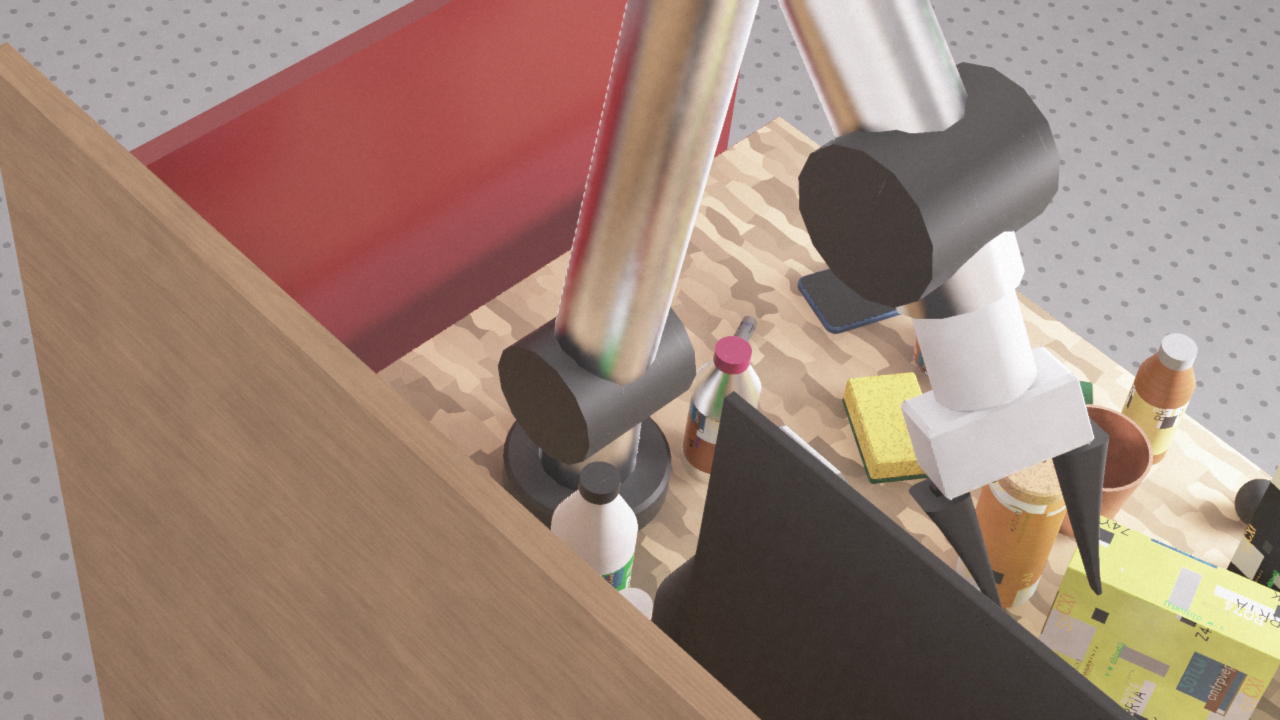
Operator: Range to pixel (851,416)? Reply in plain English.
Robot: It's roughly 6.1 feet from the lens.
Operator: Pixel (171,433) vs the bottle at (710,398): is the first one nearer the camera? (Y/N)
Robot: Y.
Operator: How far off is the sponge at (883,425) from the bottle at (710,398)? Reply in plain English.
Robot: Approximately 0.6 feet.
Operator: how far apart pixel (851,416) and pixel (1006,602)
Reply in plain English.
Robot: 0.7 feet or so.
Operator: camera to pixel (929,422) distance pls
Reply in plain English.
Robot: Close to 4.4 feet.
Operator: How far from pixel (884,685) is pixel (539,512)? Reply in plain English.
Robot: About 1.8 feet, straight-line.
